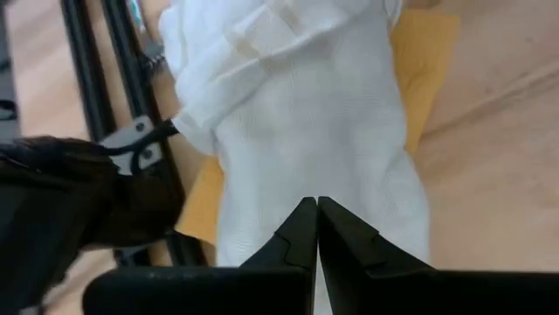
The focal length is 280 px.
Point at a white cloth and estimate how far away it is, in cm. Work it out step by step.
Location: (280, 64)
Edges: (183, 133), (404, 126)
Apparent size = √((404 - 183)² + (133 - 126)²) = 221 px
True size ≈ 11.8 cm
Depth = focal length × true size / apparent size = 280 × 11.8 / 221 = 15.0 cm
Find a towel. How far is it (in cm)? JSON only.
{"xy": [425, 30], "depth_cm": 19.8}
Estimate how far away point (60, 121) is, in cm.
33.8
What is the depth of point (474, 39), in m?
0.22
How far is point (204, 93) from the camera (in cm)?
13.9
